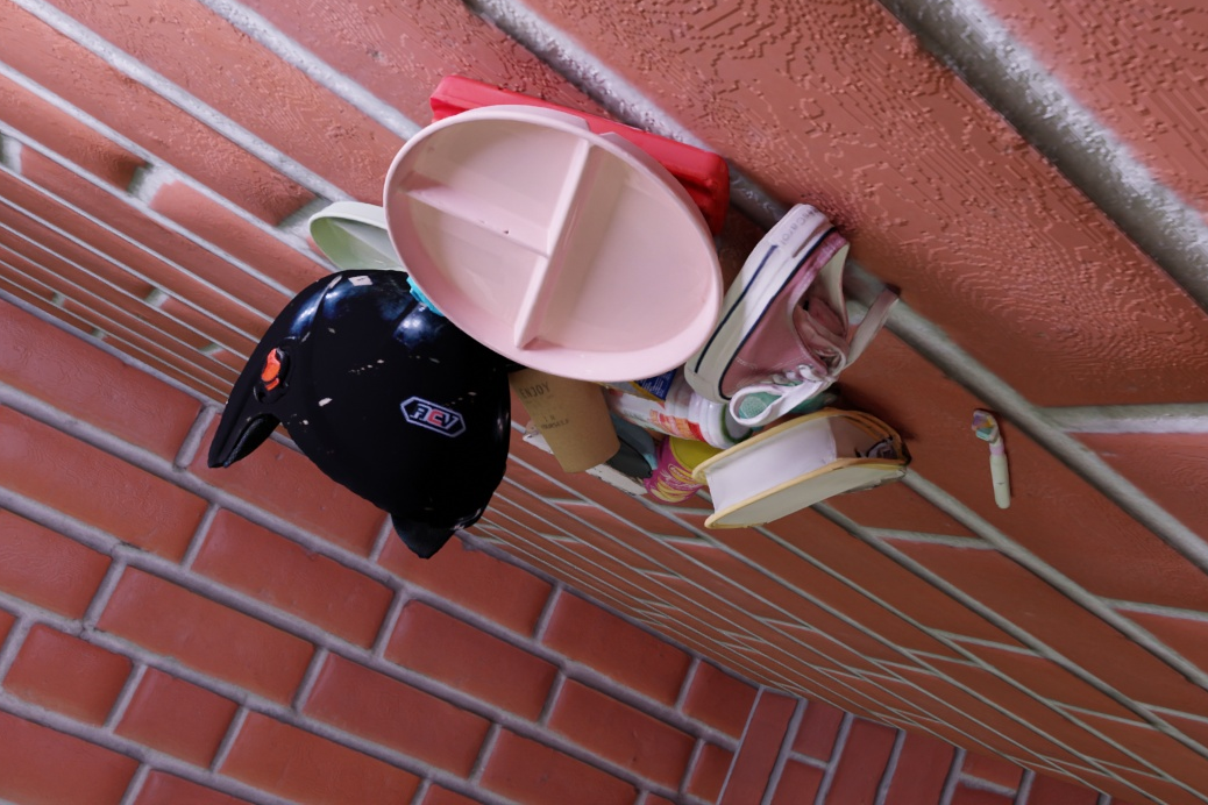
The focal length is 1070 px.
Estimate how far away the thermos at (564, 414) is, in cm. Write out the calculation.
Edge pixels: (525, 368), (584, 471)
Physical size across the view ≈ 11.2 cm
Apparent size = √((584 - 525)² + (471 - 368)²) = 119 px
Depth = focal length × physical size / apparent size = 1070 × 11.2 / 119 = 100.7 cm
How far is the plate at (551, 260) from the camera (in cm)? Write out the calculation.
Edge pixels: (390, 239), (713, 239)
Physical size across the view ≈ 20.8 cm
Apparent size = 713 - 390 = 323 px
Depth = focal length × physical size / apparent size = 1070 × 20.8 / 323 = 68.9 cm
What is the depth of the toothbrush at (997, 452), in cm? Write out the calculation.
Edge pixels: (978, 409), (1009, 507)
Physical size across the view ≈ 8.5 cm
Apparent size = √((1009 - 978)² + (507 - 409)²) = 103 px
Depth = focal length × physical size / apparent size = 1070 × 8.5 / 103 = 88.3 cm
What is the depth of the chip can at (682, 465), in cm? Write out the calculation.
Edge pixels: (692, 440), (668, 503)
Physical size across the view ≈ 7.4 cm
Apparent size = √((692 - 668)² + (503 - 440)²) = 67 px
Depth = focal length × physical size / apparent size = 1070 × 7.4 / 67 = 118.2 cm
